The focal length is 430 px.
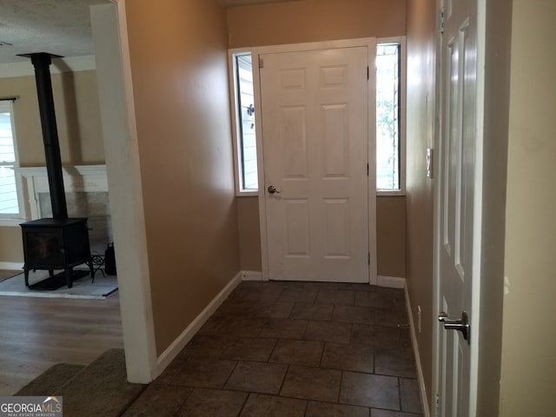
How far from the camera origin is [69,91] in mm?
4684

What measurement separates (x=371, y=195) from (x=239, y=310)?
1.51 meters

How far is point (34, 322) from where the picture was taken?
3463 mm

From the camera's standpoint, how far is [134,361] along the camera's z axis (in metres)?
2.47

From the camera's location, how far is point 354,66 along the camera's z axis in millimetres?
3662

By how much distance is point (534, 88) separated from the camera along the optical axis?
0.68 metres

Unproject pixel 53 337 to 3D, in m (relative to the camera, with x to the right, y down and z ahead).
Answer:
(-1.65, 0.95, 3.17)

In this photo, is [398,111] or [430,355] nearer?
[430,355]

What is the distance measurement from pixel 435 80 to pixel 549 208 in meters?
1.06

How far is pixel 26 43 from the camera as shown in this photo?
387 centimetres

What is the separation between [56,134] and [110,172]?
256 centimetres

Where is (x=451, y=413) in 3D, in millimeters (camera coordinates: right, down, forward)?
(544, 642, 1353)

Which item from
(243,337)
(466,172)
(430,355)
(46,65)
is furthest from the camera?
(46,65)

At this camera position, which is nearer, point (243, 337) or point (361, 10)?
point (243, 337)

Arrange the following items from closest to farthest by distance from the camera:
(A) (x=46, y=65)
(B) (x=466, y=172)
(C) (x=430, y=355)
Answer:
(B) (x=466, y=172)
(C) (x=430, y=355)
(A) (x=46, y=65)

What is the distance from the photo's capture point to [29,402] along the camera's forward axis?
7.61ft

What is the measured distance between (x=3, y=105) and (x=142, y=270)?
3.79 meters

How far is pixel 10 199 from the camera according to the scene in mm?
5125

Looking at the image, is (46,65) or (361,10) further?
(46,65)

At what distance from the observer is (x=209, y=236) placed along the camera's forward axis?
3.43m

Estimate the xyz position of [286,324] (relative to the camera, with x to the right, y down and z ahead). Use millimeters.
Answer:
(61, 854, 3174)

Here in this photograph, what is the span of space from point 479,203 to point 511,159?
0.65ft

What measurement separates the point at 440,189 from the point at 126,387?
2.00 metres
